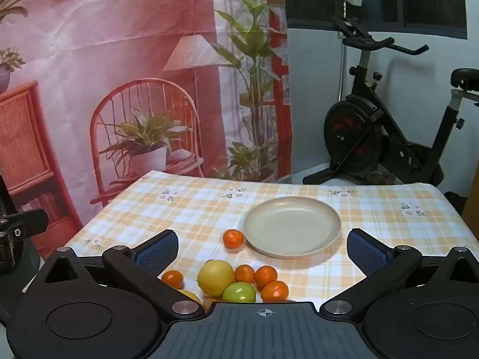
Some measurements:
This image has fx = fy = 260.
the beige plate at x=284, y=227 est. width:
20 cm
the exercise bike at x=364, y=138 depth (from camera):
143 cm
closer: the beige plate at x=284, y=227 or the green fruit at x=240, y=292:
the green fruit
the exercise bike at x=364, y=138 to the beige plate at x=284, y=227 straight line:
110 cm
